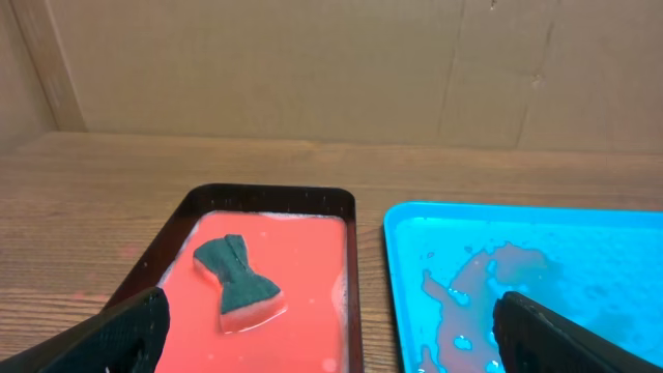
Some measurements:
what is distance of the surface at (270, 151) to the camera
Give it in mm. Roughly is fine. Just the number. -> 576
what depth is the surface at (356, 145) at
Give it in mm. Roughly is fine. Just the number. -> 605
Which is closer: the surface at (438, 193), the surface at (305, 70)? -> surface at (438, 193)
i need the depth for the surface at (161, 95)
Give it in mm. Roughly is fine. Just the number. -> 605
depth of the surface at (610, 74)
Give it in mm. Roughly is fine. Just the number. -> 543
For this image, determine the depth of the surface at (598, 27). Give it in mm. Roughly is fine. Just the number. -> 512
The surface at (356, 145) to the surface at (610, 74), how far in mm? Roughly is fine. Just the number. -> 429
